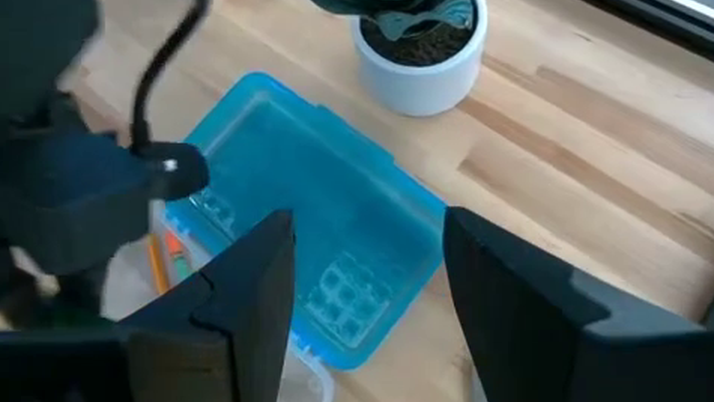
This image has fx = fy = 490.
(1) how far left-right is the blue lid relative to the hand
I need it in millimetres. Roughly is fine.
Solution: 17 mm left
(2) How much reach is still needed along the approach axis to get level with the blue lid?
[A] 231 mm [B] 345 mm [C] 155 mm
Solution: A
(3) Up or down, going by the wrist camera, to point the end effector at the blue lid?
[A] down [B] up
Solution: A
